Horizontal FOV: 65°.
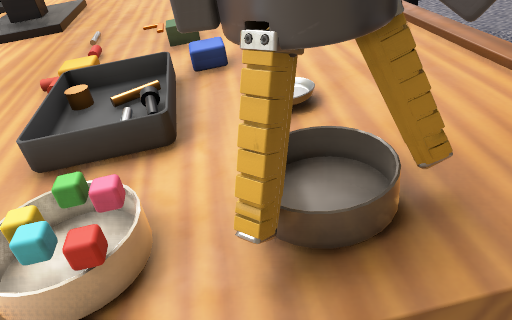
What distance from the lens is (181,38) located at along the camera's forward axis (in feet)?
2.022

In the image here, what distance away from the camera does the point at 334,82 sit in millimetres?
421

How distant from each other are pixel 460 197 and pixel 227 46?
416 mm

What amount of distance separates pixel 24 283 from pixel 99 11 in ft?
2.873

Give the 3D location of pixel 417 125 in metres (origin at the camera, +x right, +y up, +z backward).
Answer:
(0.091, 0.020, -0.226)

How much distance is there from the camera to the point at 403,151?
0.299 meters

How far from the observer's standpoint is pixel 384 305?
19.5cm

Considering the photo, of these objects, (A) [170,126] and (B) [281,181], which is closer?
(B) [281,181]

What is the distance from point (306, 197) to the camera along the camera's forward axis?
26.7cm

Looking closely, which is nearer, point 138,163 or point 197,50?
point 138,163

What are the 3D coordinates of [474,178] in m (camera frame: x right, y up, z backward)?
(0.143, -0.012, -0.262)

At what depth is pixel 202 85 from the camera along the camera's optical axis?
0.468 meters

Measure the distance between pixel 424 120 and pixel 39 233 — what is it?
21.6 cm

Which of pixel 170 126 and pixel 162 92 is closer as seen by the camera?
pixel 170 126

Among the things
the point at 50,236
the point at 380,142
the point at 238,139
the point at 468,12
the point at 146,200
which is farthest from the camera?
the point at 146,200

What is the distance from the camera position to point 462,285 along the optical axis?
0.648ft

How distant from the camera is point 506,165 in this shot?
0.268m

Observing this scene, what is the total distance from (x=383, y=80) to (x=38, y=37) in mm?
821

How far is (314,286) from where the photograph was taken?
21.0 cm

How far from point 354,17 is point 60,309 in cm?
20.1

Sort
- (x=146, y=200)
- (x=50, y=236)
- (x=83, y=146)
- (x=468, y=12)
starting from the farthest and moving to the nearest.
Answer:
1. (x=83, y=146)
2. (x=146, y=200)
3. (x=50, y=236)
4. (x=468, y=12)

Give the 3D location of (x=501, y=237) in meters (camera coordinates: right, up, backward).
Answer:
(0.134, -0.042, -0.219)

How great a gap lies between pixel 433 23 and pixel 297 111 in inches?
9.98
